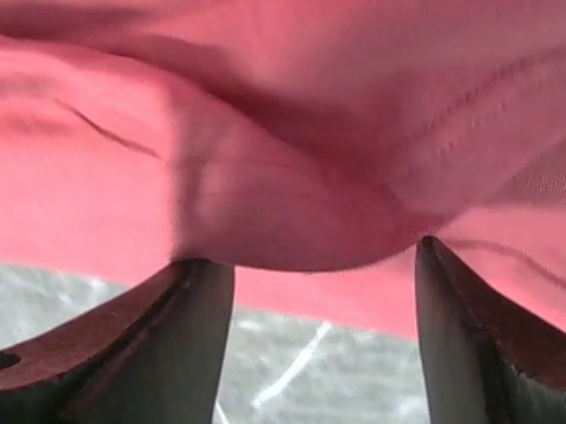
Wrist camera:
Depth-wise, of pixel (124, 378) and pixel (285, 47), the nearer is pixel (124, 378).
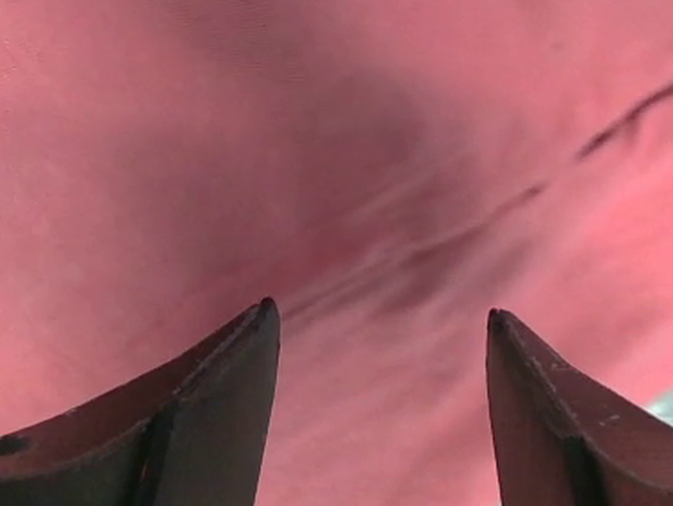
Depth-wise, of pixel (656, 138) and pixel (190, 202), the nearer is pixel (190, 202).
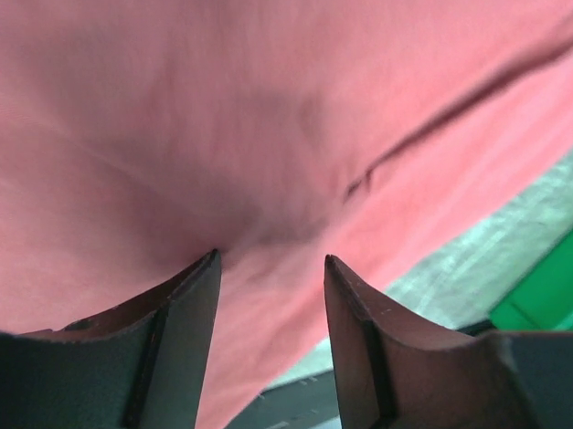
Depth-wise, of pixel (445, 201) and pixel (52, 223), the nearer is pixel (52, 223).
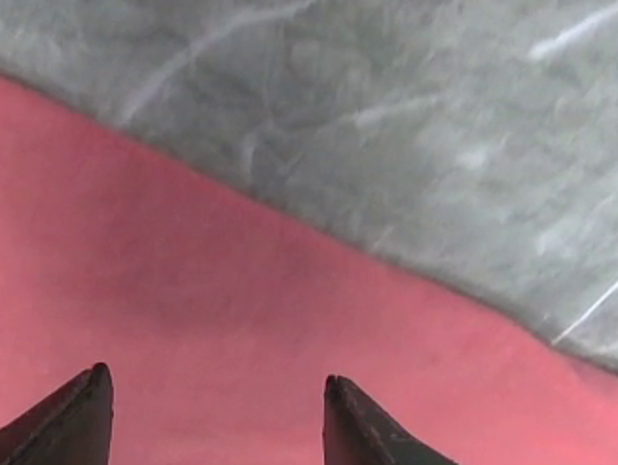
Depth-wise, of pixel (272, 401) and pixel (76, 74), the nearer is pixel (76, 74).
